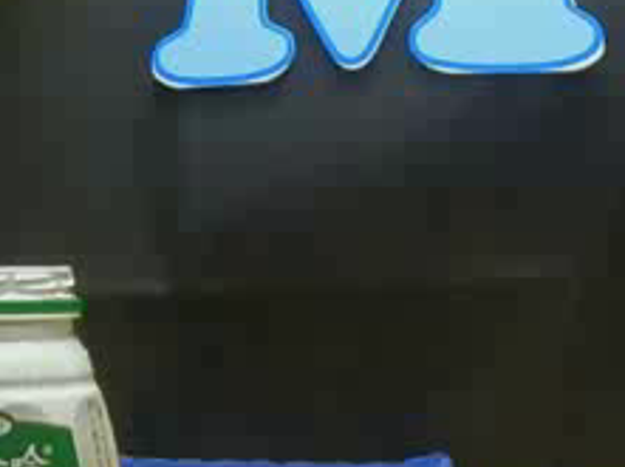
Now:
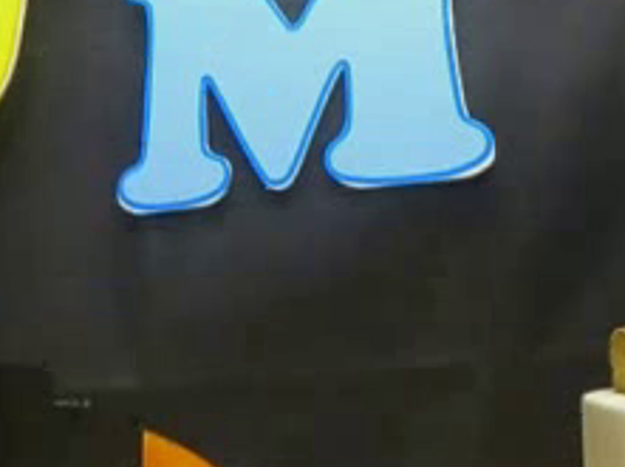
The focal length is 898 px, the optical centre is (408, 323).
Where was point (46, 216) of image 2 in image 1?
[61, 88]
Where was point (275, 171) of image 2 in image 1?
[349, 47]
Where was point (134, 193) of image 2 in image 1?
[173, 65]
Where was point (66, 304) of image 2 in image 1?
[82, 191]
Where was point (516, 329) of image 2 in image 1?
[613, 240]
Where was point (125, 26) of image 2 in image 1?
out of view
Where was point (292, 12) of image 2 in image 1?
out of view
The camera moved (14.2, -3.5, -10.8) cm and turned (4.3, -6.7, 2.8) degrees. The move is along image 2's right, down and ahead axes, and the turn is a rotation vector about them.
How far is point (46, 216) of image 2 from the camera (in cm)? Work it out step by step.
Match in image 1: (61, 88)
Lens distortion: too large to triangulate
Estimated depth ≈ 82.6 cm
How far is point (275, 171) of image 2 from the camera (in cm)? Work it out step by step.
Match in image 1: (349, 47)
Lens distortion: too large to triangulate
Estimated depth ≈ 79.9 cm
